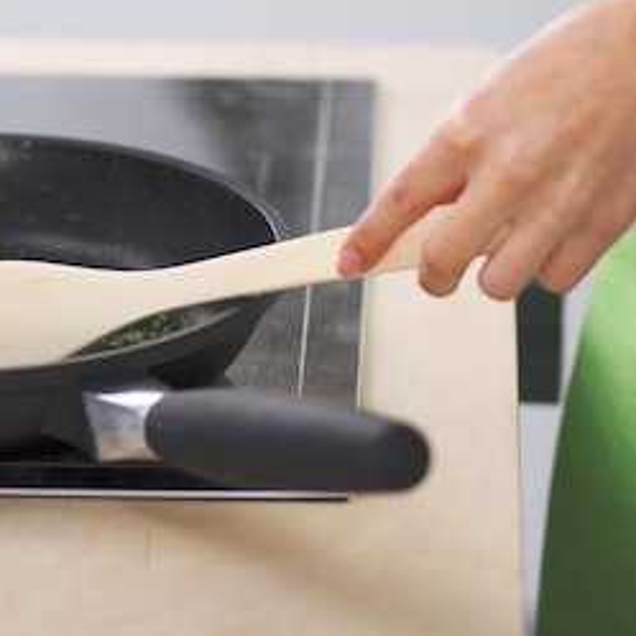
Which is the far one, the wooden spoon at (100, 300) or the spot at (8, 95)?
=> The spot at (8, 95), by depth.
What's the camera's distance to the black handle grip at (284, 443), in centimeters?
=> Depth: 133 centimeters.
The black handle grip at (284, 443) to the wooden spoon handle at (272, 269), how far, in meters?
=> About 0.11 meters apart.
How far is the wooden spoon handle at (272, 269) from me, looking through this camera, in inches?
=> Estimated at 56 inches.
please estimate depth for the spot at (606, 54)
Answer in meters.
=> Looks like 1.37 meters.
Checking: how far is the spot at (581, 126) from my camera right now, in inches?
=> Maybe 54 inches.
